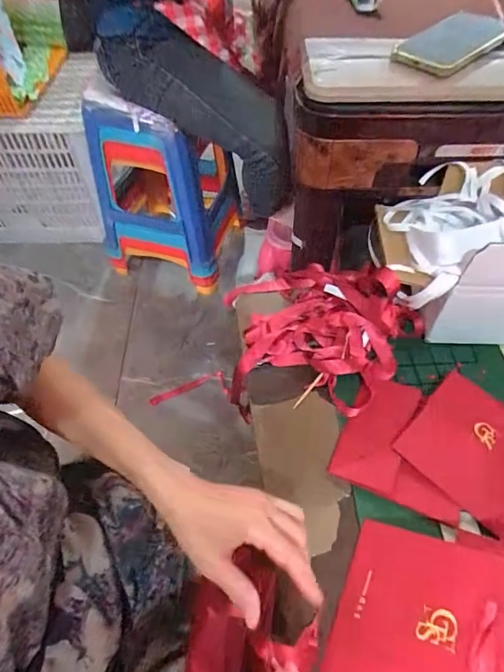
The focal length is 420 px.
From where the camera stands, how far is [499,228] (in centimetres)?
45.1

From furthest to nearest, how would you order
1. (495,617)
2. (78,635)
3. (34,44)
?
(34,44) > (78,635) > (495,617)

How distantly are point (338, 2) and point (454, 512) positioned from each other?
2.338 feet

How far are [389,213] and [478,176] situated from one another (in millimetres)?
109

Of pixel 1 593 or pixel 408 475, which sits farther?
pixel 408 475

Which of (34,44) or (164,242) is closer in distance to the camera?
(164,242)

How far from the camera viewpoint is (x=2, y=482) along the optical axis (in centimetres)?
29.2

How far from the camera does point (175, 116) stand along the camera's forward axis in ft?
3.059

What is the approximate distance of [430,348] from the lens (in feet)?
1.823

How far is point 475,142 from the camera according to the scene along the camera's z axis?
0.484m

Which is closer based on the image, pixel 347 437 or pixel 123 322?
pixel 347 437

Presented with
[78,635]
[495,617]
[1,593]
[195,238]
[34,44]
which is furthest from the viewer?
[34,44]

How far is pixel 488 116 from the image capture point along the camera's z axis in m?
0.467

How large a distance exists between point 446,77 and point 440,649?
556 mm

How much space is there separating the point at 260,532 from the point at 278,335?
0.907ft

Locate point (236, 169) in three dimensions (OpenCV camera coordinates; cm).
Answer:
(-4.7, -48.6, 121.4)

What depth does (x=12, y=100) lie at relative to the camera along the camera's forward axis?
1125mm

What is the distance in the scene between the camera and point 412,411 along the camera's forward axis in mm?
485

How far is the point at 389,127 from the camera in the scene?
478 millimetres

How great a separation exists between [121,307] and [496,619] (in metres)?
1.195

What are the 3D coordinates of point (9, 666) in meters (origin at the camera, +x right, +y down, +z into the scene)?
(-0.176, 0.240, 0.302)

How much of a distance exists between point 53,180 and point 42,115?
18.5 centimetres

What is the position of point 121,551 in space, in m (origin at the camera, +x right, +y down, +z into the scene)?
(-0.150, 0.248, 0.478)
